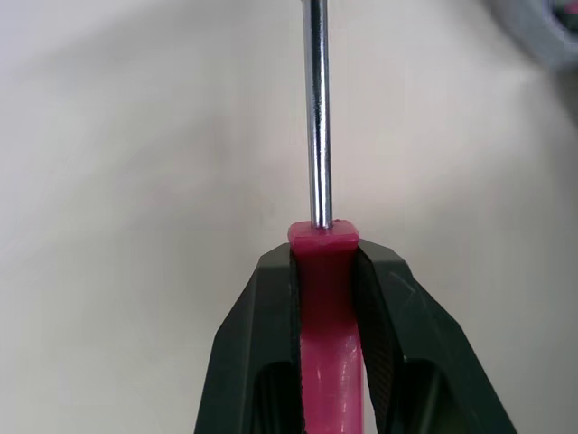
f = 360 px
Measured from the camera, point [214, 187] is 16.6 cm away.
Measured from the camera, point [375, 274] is 7.4 cm away.
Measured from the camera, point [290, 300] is 6.8 cm away.
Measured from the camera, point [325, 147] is 8.8 cm away.
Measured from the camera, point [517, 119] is 16.3 cm away.
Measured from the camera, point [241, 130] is 17.2 cm away.
